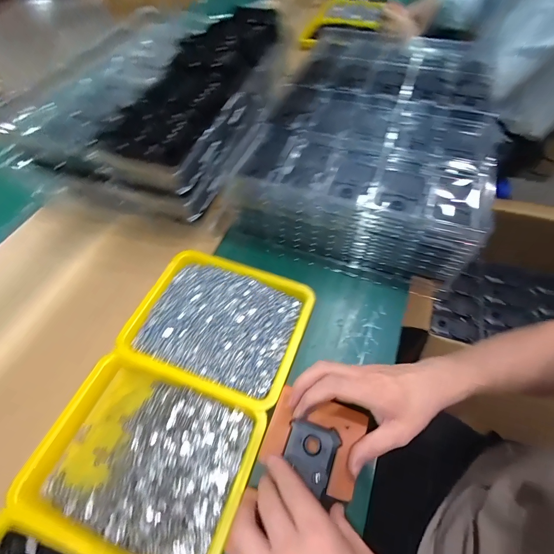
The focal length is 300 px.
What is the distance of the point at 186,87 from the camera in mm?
504

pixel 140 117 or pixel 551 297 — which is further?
pixel 551 297

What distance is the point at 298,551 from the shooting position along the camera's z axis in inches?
8.50

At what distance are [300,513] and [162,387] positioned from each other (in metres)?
0.214

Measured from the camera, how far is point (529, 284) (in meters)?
0.774

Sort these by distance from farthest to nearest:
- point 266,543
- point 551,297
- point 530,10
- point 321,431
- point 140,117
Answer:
point 551,297 > point 530,10 > point 140,117 > point 321,431 > point 266,543

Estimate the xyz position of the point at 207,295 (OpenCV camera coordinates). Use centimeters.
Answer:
(-9.7, 2.6, 42.3)

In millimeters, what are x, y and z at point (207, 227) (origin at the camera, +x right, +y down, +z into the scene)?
(-111, -79, 492)

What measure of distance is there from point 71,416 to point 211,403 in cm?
16.3

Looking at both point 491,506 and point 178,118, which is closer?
point 491,506

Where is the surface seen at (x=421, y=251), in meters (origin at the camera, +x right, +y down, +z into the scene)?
(0.186, -0.032, 0.386)

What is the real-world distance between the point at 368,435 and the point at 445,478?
1.254 feet

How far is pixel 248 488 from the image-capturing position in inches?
11.91

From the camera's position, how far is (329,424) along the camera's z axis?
0.327 m

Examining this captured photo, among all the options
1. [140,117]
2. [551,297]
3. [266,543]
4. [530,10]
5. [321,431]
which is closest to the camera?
[266,543]

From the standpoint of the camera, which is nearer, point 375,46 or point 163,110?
point 163,110

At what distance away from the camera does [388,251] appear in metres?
0.408

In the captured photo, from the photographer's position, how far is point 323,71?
54.9cm

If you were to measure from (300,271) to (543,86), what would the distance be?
694mm

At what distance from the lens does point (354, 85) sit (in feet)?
1.721

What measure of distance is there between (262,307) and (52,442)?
28.0 cm

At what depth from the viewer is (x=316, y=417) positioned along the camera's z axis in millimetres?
333

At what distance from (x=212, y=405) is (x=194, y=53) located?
586 mm
